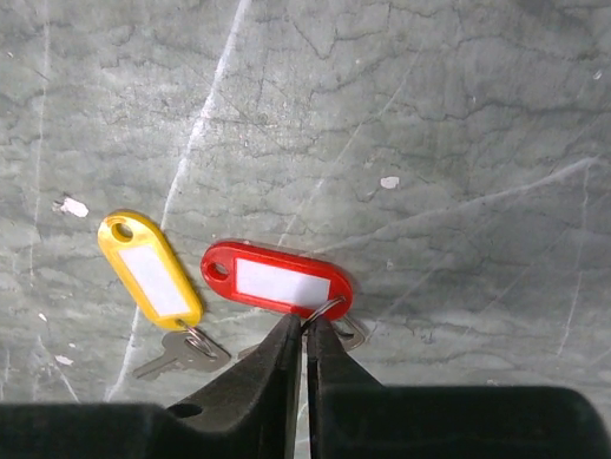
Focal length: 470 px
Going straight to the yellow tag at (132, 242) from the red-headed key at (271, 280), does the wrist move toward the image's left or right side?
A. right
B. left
B. left
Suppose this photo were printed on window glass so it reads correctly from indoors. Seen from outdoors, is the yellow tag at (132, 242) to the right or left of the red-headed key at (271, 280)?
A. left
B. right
B. right
